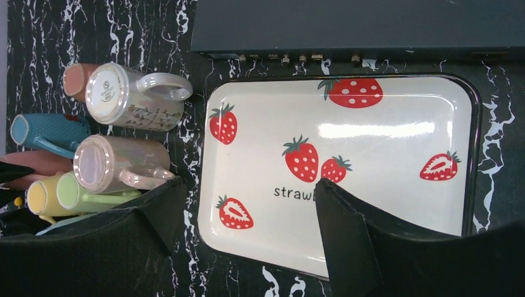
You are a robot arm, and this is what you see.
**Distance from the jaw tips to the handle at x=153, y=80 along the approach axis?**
22.6cm

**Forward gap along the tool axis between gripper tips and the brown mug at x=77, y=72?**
28.2cm

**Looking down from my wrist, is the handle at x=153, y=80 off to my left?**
Yes

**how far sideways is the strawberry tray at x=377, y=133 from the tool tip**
Right: 15.4cm

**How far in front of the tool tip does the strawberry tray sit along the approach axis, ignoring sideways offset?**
14.8cm

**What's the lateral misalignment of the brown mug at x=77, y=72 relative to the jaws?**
Left: 27.8cm

